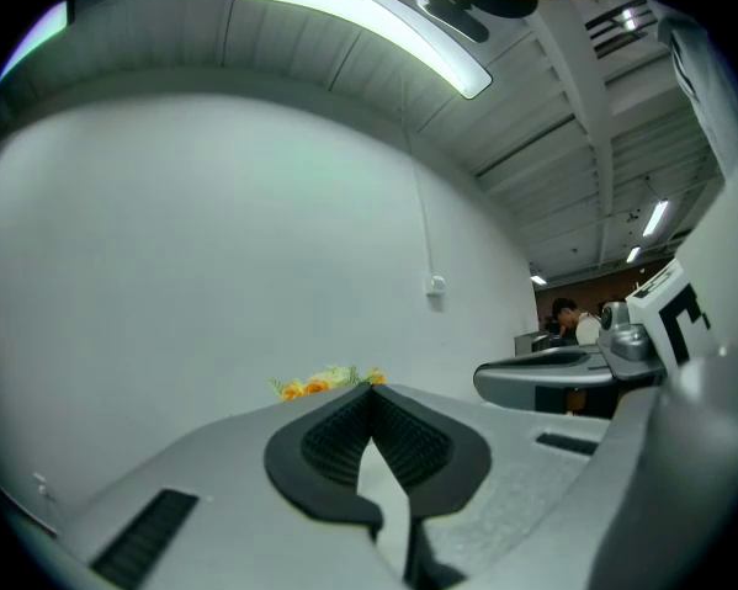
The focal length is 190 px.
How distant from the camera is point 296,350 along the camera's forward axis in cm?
52.5

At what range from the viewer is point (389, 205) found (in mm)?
843

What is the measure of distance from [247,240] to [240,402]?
0.48m

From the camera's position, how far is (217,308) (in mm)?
439

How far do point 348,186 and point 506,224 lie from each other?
6.685 ft

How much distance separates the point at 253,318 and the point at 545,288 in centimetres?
702.5

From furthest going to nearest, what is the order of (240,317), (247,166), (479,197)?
(479,197) → (247,166) → (240,317)

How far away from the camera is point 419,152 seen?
44.48 inches

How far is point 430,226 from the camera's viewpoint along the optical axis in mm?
973

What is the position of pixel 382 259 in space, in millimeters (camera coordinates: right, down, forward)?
(55, -147, 752)

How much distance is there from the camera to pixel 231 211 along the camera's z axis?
0.49 metres

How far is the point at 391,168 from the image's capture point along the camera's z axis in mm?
915

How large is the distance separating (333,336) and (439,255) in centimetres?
70.7

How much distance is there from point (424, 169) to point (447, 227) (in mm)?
447

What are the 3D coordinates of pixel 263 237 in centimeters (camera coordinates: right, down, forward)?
(-33.9, -18.6, 53.7)

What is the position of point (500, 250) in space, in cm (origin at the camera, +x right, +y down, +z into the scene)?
(122.0, -41.5, 148.7)

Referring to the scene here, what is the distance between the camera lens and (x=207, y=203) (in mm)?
457

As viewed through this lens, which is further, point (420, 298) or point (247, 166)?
point (420, 298)

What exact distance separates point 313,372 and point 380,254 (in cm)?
50.8

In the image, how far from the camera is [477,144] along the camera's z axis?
1.24 m

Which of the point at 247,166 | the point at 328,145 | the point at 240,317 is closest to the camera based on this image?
the point at 240,317

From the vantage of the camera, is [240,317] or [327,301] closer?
[240,317]
